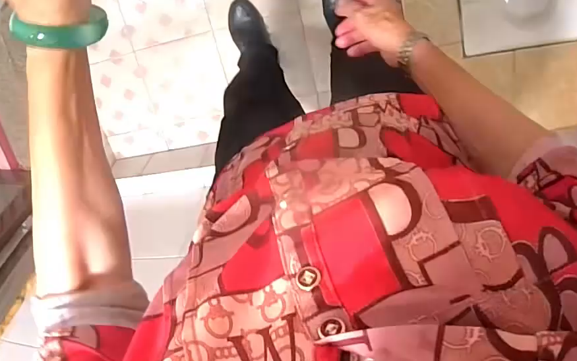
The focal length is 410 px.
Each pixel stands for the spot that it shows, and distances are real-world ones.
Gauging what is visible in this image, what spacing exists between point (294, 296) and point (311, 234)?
0.036 m

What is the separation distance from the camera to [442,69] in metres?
0.368

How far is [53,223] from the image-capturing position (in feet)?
0.778

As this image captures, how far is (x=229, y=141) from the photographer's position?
605 mm

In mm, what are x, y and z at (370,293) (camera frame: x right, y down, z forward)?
(39, 54, 187)

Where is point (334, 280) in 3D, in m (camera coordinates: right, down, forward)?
(0.023, 0.049, 0.196)

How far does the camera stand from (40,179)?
0.231m

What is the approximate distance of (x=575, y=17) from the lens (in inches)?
33.40

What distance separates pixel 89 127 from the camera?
0.809 ft

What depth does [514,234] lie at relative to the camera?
173 mm

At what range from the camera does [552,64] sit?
3.031ft

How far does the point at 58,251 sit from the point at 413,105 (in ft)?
1.131

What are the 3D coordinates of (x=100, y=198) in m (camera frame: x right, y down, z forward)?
(-0.129, 0.015, 0.260)

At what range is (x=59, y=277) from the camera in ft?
0.796
